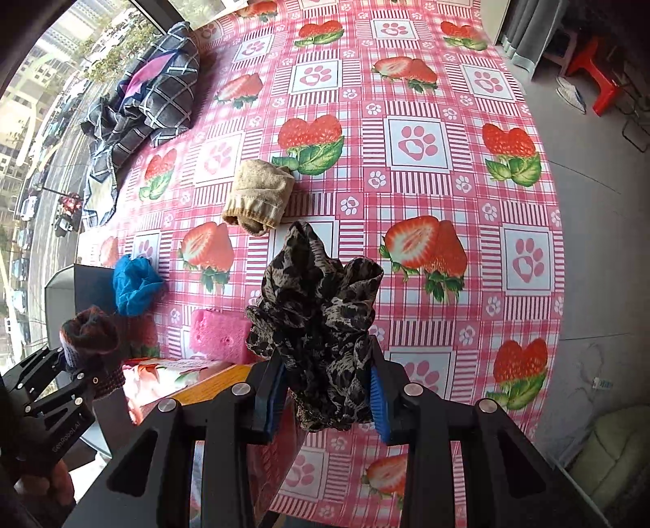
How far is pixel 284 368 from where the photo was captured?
9.4 centimetres

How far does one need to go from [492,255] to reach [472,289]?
0.043 m

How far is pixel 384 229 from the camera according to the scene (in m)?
0.236

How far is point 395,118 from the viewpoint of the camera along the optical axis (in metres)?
0.238

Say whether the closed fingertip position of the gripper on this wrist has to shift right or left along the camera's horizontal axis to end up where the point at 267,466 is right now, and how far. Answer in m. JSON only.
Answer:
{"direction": "left", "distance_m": 0.039}

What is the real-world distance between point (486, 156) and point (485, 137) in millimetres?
28

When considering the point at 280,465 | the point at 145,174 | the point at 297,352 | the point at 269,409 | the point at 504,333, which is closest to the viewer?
the point at 269,409

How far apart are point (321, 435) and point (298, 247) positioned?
23.0 centimetres

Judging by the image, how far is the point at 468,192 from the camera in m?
0.221

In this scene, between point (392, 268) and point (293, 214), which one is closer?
point (392, 268)

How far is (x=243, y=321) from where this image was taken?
237mm

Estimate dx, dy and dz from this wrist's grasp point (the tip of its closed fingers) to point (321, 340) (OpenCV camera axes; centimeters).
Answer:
(-0.4, -1.1, -2.8)

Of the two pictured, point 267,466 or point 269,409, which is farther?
point 267,466

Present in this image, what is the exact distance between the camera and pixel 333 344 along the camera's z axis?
10.1 centimetres

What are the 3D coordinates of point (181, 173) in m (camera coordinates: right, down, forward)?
(-0.205, -0.146, 0.286)

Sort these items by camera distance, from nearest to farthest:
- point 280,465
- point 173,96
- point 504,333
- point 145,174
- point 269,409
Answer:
point 269,409 → point 280,465 → point 504,333 → point 173,96 → point 145,174

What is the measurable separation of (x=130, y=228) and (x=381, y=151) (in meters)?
0.382

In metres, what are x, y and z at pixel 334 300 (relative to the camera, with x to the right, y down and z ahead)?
(0.003, 0.009, 0.100)

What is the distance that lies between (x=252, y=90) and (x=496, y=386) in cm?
48.7

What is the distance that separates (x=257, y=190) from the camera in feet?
0.705

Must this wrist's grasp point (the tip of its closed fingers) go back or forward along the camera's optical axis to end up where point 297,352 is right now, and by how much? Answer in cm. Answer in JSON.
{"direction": "back", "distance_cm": 3.0}

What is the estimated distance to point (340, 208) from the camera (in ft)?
0.805

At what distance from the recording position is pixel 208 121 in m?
0.287

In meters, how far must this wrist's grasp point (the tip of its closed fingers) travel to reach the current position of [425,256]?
0.147

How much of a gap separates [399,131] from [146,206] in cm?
36.6

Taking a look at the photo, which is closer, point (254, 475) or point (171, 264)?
point (254, 475)

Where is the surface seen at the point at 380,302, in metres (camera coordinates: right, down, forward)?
(0.050, 0.023, 0.232)
